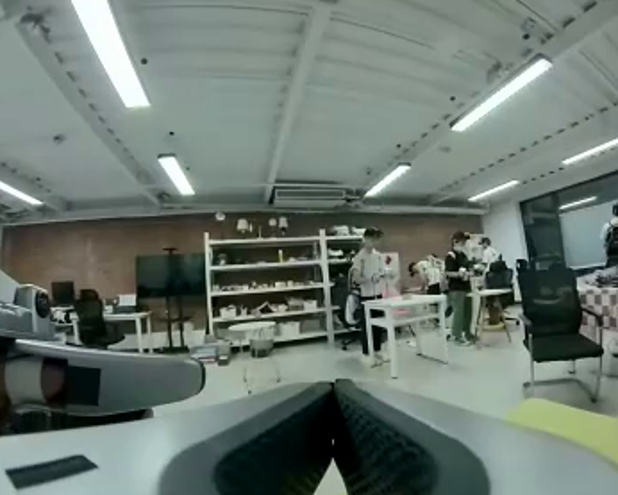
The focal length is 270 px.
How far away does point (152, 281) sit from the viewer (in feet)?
13.855

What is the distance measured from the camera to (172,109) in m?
2.453

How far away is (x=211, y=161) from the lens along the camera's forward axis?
143.60 inches

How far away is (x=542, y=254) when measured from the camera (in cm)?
426.6

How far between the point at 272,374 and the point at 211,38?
3.371 m

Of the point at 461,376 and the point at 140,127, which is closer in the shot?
the point at 461,376

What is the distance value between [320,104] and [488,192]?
3823 mm

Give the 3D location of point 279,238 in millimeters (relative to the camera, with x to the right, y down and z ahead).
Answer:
(-500, -150, 4568)

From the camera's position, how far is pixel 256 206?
16.220ft

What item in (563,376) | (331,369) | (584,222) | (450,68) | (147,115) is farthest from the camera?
(584,222)

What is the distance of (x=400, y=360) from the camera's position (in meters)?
3.047

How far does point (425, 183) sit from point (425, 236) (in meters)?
1.162

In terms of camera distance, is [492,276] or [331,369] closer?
[331,369]

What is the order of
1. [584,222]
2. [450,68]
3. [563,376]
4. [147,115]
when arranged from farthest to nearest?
[584,222] → [147,115] → [450,68] → [563,376]

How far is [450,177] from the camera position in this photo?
4.775 metres

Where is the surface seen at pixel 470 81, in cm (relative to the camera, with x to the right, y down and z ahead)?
(157.1, -167.4, 215.7)

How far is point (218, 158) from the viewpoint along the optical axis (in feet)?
11.718

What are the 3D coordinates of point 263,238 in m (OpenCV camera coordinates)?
(-0.777, -0.151, 4.587)

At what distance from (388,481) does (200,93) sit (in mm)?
2890

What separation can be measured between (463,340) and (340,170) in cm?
324.9

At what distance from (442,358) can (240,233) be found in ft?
12.113

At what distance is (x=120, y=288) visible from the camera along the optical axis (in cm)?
424.2
